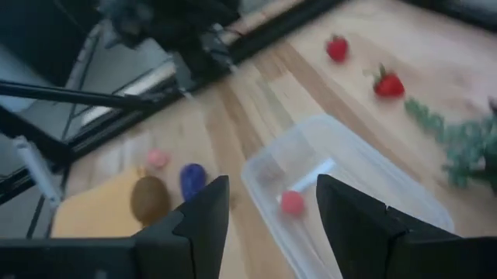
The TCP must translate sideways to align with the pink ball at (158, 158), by 6.4 inches left.
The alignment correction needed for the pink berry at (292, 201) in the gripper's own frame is 1.4 inches right and 4.0 inches down.
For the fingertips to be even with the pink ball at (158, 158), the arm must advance 11.1 inches.
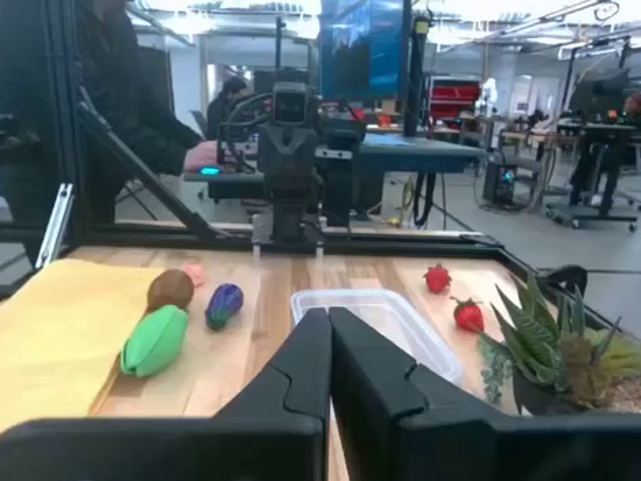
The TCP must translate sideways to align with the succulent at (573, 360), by 7.3 inches right.
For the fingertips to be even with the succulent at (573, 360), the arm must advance 6.3 inches.
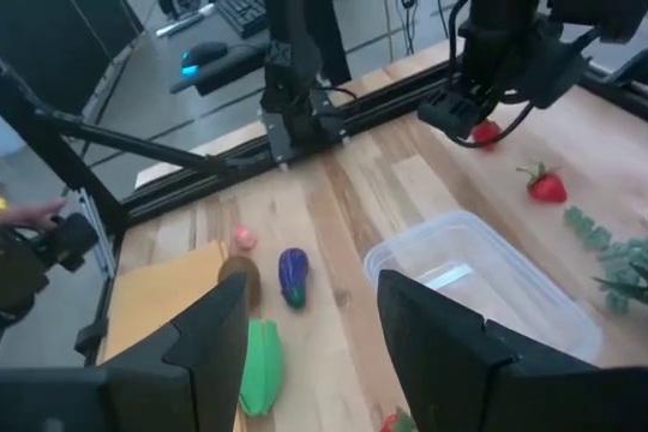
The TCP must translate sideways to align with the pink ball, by 2.2 inches left.
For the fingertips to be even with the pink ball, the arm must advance 15.4 inches.
